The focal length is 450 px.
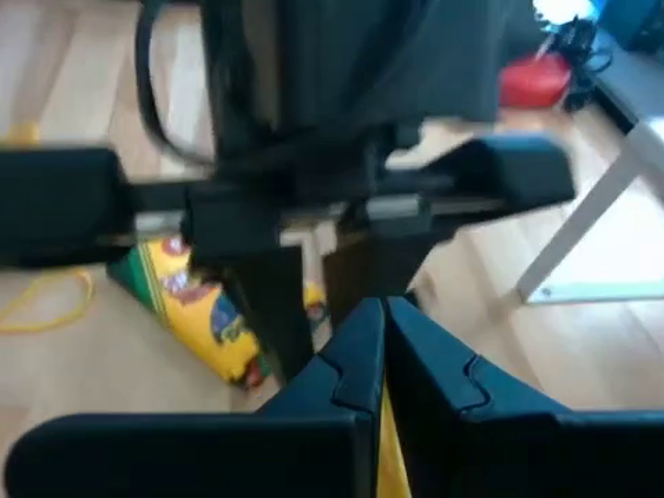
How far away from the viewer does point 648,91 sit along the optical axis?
2.378 m

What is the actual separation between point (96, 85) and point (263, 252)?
329 millimetres

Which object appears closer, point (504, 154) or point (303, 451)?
point (303, 451)

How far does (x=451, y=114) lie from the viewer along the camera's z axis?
93 millimetres

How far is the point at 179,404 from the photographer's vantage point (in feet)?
0.725

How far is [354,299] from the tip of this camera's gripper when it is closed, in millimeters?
41

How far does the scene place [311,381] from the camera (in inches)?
2.60

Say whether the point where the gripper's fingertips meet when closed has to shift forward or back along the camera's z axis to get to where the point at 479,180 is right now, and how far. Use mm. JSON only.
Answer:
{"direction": "forward", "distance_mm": 44}

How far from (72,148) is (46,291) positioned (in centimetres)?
17.1

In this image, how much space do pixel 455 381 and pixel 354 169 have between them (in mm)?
79

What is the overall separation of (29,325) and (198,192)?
0.171 meters

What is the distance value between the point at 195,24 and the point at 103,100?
151 mm

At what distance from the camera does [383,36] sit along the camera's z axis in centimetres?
8.6

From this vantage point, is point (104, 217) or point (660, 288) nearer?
point (104, 217)

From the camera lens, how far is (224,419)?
3.5 cm

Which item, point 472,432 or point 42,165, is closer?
point 472,432

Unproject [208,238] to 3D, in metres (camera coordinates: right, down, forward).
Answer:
(-0.033, -0.003, 0.121)

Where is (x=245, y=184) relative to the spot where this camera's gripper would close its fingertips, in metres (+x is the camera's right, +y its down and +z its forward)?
(-0.039, -0.036, 0.019)

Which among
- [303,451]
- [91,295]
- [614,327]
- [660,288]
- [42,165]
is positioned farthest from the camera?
[660,288]

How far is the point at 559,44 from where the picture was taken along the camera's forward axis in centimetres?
49.0

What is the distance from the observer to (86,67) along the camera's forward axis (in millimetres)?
382

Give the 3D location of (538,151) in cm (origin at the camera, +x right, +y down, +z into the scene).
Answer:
(7.0, -3.3, 15.0)

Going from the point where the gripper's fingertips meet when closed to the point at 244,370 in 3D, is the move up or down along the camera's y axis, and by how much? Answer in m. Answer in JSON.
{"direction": "down", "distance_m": 0.043}

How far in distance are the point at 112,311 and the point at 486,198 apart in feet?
0.661

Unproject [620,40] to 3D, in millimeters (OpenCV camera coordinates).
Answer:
(1836, -1325, 2763)

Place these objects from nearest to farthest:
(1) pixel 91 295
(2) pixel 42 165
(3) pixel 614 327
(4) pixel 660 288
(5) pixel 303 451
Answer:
1. (5) pixel 303 451
2. (2) pixel 42 165
3. (1) pixel 91 295
4. (3) pixel 614 327
5. (4) pixel 660 288

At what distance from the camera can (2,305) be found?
23.9 centimetres
